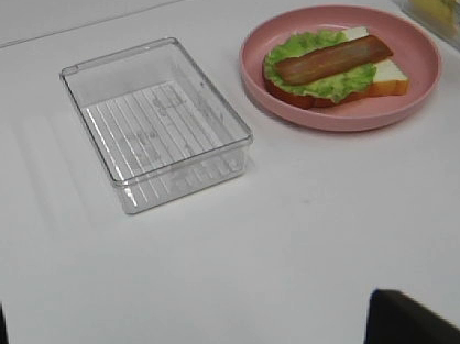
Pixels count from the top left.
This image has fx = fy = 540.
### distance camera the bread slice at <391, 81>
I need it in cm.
56.3

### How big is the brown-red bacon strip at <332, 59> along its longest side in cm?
12.5

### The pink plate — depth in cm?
60.0

